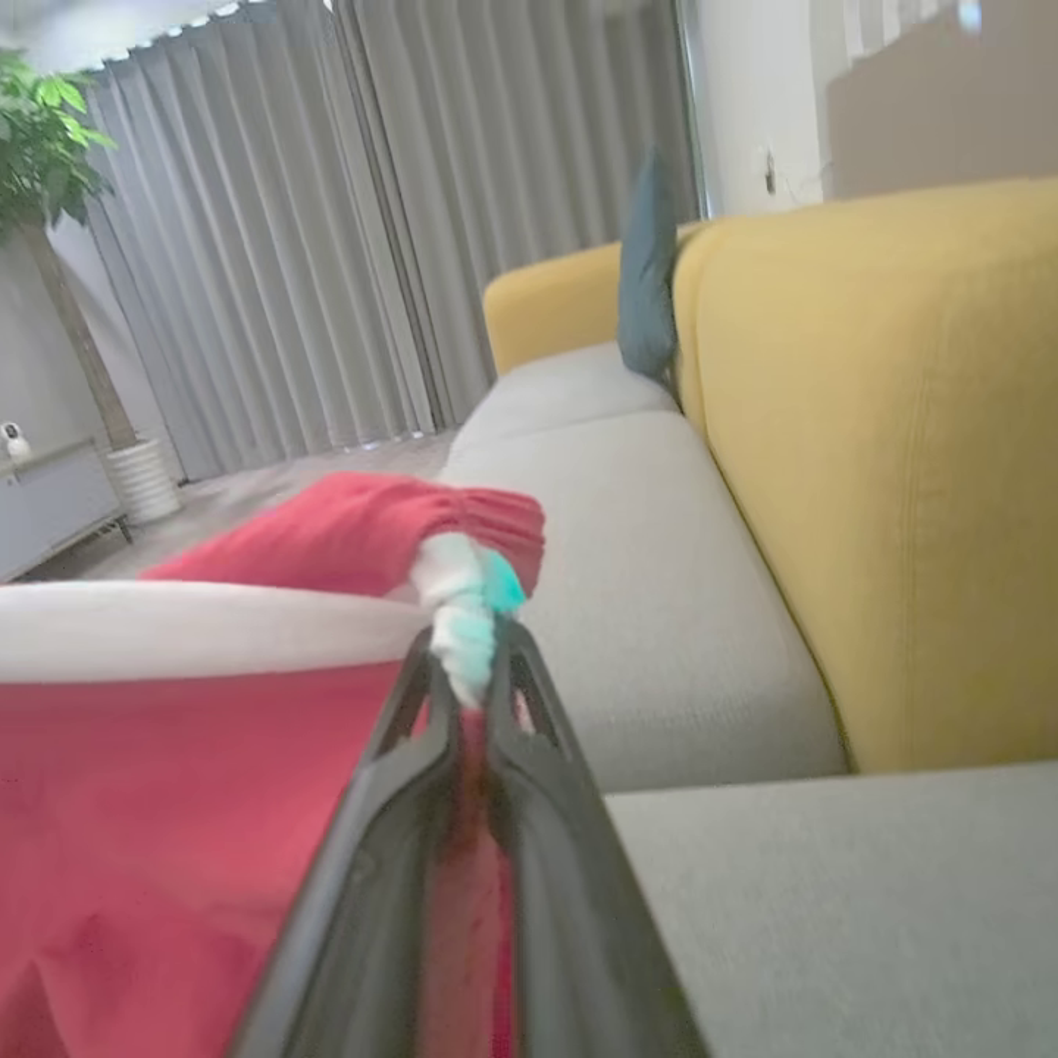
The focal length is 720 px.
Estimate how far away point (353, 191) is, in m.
3.49
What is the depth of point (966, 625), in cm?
49.1
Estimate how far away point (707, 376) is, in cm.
137.7
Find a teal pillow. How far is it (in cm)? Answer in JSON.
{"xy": [650, 237], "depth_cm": 168.4}
